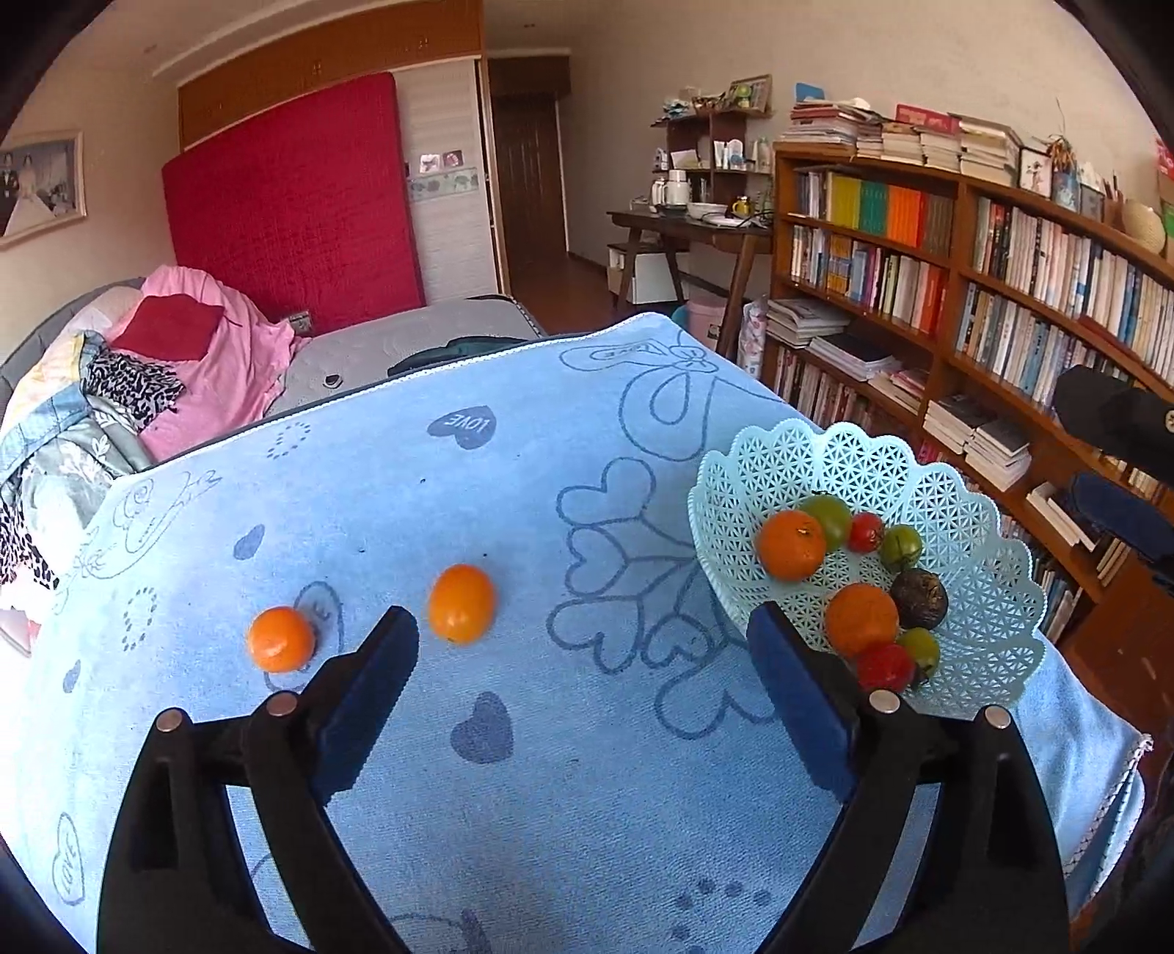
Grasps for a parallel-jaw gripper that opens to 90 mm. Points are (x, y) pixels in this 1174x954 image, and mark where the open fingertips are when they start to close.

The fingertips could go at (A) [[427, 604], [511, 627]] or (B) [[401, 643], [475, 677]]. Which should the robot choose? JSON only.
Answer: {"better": "A", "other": "misses"}

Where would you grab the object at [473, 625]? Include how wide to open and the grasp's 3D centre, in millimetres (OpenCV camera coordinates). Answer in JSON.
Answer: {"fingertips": [[418, 627], [511, 596]], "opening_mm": 54, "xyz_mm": [-64, 69, 231]}

